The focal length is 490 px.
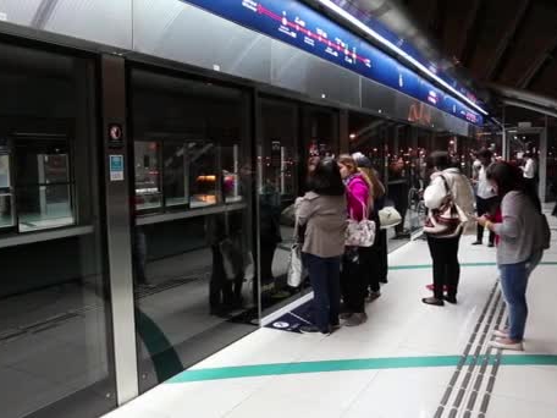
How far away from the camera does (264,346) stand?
360 cm

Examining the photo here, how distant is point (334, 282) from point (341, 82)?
2.14 m

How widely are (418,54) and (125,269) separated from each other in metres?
5.11

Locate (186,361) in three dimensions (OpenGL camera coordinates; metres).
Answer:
(-0.62, -1.02, -3.27)

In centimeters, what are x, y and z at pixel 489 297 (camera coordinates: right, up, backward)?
(204, -86, -494)

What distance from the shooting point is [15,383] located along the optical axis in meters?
3.06

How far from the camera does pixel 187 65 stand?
9.56 feet

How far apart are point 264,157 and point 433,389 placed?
230cm

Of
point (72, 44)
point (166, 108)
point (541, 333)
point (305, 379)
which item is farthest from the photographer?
point (166, 108)

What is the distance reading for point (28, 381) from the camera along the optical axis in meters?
3.11

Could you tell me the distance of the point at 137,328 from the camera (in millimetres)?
2792

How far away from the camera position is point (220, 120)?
436 cm

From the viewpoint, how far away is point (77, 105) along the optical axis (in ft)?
8.45

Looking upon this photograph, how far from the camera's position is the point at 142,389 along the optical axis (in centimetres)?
286

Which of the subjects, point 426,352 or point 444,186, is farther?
point 444,186

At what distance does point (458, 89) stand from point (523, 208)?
7.38 meters

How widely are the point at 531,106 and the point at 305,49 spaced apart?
13177mm

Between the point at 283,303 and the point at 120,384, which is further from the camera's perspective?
the point at 283,303

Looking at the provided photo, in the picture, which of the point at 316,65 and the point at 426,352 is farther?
the point at 316,65

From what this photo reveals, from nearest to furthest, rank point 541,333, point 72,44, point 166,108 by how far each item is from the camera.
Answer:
point 72,44
point 541,333
point 166,108

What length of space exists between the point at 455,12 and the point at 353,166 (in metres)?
10.9

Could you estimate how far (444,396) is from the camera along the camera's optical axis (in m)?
2.86

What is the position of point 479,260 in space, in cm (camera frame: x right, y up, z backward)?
(265, -69, -673)
